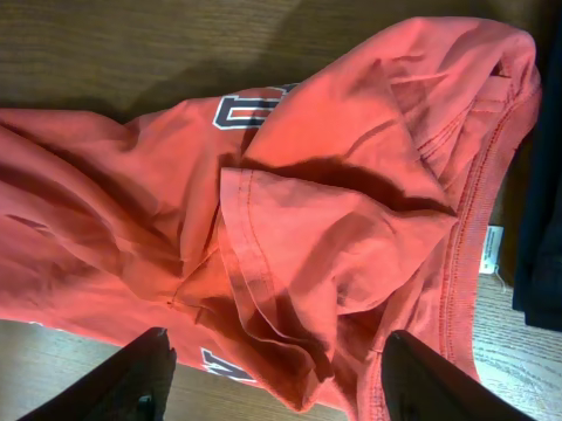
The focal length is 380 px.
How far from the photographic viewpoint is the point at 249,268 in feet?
0.777

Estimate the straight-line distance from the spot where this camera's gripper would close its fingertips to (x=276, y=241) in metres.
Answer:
0.134

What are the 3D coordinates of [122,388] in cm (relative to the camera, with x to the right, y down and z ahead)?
(-2.8, 3.2, 6.7)

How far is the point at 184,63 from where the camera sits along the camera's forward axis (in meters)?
0.255

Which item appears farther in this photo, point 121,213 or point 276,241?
point 121,213

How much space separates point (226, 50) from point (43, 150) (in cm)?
15.0

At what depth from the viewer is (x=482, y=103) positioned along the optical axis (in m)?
0.219

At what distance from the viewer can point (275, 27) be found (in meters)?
0.241

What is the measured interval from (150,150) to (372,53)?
0.500 ft

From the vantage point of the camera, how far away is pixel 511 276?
0.254 meters

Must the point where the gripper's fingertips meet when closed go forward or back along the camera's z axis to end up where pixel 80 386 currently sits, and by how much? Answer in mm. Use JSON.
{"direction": "back", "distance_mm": 32}

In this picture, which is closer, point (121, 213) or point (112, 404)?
point (112, 404)

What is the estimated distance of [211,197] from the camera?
0.245 m

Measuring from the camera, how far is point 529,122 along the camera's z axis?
0.730ft

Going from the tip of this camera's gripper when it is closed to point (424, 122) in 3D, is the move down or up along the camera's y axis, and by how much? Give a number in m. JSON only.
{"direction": "up", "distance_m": 0.085}

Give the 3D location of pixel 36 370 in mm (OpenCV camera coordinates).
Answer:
(-226, 148, 346)

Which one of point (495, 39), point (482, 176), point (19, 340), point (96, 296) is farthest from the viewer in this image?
point (19, 340)

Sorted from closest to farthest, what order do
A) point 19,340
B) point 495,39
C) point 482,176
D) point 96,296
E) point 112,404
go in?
point 112,404
point 495,39
point 482,176
point 96,296
point 19,340

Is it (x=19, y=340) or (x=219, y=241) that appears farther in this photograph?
(x=19, y=340)

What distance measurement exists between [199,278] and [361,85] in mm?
162

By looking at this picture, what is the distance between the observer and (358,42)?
234mm

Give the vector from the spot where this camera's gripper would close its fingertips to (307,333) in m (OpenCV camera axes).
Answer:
(0.018, 0.045, 0.150)

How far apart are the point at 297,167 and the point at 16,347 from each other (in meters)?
0.317

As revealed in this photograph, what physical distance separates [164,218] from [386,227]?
152 mm

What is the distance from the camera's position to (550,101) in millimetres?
211

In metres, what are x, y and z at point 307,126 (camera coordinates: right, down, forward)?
(0.015, -0.047, 0.215)

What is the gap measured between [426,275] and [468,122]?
10.0 centimetres
